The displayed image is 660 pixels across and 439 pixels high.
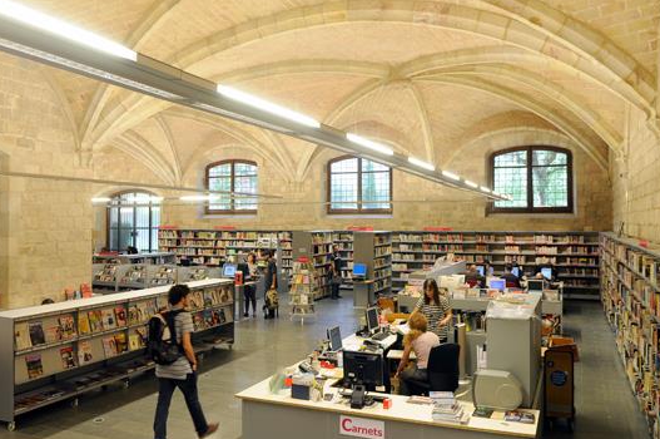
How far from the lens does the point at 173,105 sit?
15.9m

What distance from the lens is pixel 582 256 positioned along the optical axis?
17234 mm

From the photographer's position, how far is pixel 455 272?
1365cm

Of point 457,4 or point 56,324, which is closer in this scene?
point 56,324

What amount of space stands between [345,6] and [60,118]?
6.38m

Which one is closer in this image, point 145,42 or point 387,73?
point 145,42

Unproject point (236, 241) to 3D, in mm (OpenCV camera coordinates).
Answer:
(-3365, 783, 20731)

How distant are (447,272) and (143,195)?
15.6 metres

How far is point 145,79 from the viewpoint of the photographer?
3921 mm

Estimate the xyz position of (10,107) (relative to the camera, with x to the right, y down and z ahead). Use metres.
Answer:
(-5.99, -2.10, 10.57)

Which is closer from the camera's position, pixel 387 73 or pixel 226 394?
pixel 226 394

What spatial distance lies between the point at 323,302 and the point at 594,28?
10.6 m

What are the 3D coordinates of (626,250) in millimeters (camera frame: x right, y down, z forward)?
(4152, 425, 8422)

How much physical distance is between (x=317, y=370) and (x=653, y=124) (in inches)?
208

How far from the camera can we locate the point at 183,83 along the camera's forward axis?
4.18 meters

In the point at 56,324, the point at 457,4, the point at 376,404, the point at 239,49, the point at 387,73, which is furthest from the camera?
the point at 387,73

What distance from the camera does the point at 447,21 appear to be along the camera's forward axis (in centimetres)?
905

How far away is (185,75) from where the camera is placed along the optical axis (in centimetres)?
420

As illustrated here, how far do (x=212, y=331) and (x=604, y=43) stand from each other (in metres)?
7.52

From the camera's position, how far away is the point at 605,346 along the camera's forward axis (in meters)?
11.0

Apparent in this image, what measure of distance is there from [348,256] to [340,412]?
14.4 meters

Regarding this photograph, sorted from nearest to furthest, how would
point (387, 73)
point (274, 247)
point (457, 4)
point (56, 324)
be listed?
point (56, 324)
point (457, 4)
point (387, 73)
point (274, 247)

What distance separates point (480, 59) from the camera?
1180cm
